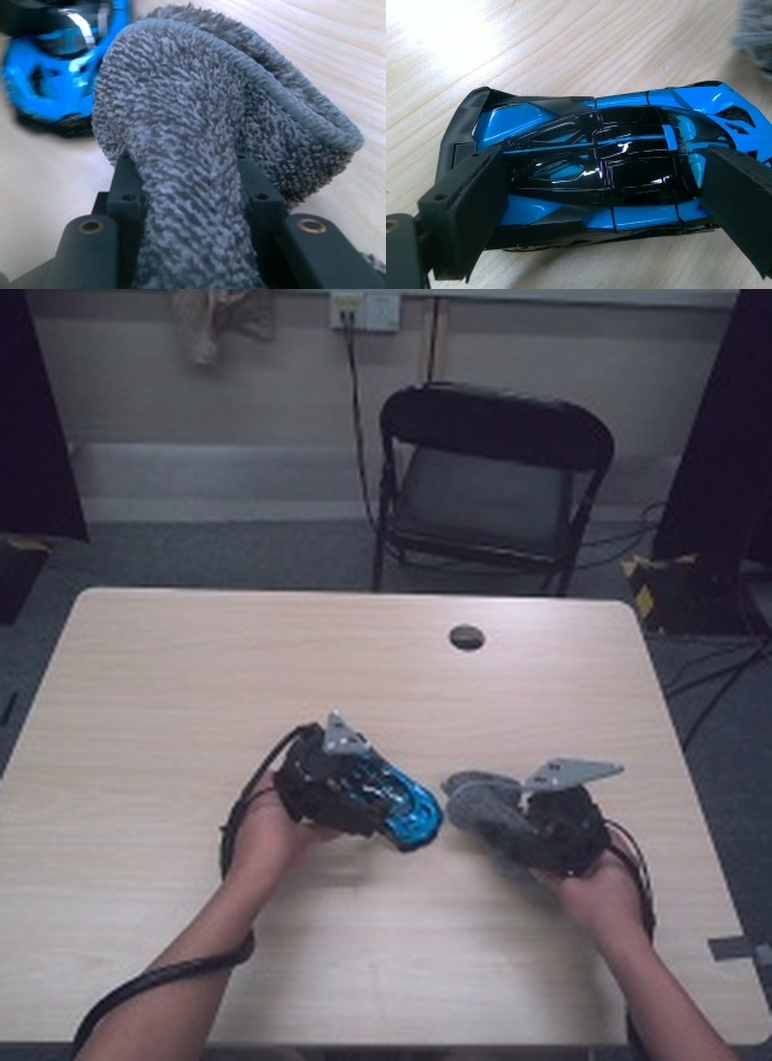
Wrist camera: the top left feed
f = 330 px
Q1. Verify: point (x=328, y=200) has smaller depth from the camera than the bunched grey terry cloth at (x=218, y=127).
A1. no

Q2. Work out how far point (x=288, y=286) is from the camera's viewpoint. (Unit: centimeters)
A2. About 6.6 centimeters.

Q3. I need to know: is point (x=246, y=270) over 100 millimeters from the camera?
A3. no

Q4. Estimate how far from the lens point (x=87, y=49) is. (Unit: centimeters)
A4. 15.2 centimeters from the camera.

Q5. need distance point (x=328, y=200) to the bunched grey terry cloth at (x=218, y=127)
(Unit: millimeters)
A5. Best guess: 83 millimeters.

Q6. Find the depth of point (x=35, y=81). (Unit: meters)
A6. It's about 0.146 meters away.

